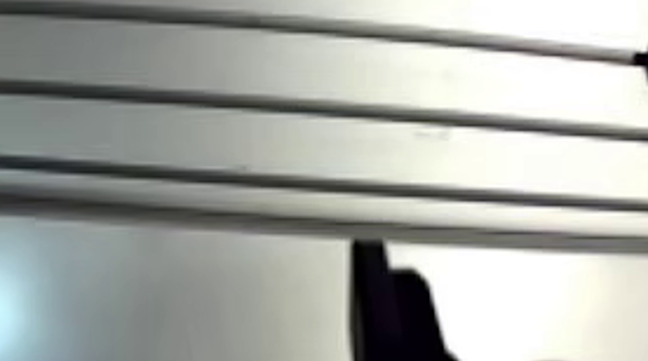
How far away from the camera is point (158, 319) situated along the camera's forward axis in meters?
0.578

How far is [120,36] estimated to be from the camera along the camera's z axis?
0.512 meters

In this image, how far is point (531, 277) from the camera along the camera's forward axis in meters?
0.585

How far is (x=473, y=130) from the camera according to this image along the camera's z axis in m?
0.549

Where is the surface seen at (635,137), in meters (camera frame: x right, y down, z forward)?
(0.202, -0.027, 0.561)

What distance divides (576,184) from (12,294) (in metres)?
0.375

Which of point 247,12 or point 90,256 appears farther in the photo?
point 90,256

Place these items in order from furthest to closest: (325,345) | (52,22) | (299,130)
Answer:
(325,345)
(299,130)
(52,22)

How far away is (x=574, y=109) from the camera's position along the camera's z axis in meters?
0.547

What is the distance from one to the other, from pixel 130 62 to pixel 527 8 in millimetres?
237

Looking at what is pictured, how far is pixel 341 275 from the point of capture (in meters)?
0.569

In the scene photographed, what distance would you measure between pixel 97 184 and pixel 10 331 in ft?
0.412

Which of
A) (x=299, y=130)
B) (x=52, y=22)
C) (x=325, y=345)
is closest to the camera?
(x=52, y=22)

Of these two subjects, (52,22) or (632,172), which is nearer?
(52,22)

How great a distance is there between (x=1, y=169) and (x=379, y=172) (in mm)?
237

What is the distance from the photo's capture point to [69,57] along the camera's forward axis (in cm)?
51.5

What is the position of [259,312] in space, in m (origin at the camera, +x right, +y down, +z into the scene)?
(-0.042, 0.086, 0.580)

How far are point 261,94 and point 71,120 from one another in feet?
0.384

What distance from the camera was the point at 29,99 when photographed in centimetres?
52.4

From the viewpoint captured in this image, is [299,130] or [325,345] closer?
[299,130]

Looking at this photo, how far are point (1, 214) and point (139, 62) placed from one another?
0.133 metres

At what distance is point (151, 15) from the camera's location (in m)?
0.514

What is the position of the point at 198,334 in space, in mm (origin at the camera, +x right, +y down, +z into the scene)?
(-82, 101, 585)
